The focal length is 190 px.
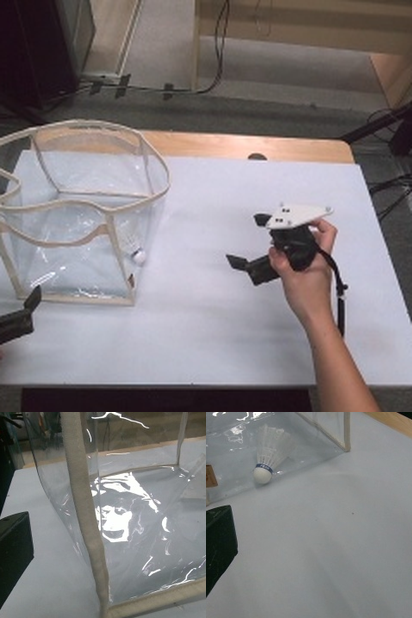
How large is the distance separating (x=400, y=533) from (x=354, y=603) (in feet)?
0.333

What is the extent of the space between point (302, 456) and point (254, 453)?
0.085 m

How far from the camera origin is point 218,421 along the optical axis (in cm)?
40.6

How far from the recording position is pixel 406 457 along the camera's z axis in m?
0.305

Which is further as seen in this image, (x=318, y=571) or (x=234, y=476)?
(x=234, y=476)

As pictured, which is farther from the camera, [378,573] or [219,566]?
[378,573]

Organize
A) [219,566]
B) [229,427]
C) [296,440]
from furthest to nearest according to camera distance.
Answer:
[229,427]
[296,440]
[219,566]

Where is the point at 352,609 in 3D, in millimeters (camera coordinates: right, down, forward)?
(41, 89, 174)

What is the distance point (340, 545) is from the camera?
215 mm

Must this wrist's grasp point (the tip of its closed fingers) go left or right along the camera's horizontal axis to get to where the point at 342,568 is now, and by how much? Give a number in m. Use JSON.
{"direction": "right", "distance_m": 0.023}

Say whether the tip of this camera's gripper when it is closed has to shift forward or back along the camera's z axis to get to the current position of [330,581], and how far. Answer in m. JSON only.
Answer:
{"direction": "forward", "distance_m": 0.078}

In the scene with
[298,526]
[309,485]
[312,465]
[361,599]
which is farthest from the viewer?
[312,465]

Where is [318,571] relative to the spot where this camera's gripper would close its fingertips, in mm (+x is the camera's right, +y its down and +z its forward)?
(-3, 53, 86)

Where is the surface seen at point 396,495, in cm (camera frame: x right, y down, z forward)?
(12.3, -2.7, 25.7)

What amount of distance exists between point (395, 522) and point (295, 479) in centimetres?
15.3

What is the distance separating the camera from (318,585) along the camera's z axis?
189mm

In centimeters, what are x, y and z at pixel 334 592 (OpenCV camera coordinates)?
(2.5, 7.7, 18.4)

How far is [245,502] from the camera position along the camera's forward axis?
26.0 cm

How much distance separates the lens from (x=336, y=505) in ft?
0.823

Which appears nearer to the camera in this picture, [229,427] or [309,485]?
[309,485]

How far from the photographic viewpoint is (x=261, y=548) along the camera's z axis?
0.714 ft

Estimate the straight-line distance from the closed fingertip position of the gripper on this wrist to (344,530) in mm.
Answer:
119

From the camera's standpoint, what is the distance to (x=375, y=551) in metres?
0.208

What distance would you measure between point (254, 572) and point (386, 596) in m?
0.136

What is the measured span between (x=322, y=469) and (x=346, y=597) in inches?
7.51

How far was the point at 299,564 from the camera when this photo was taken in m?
0.203

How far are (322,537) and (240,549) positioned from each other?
95 mm
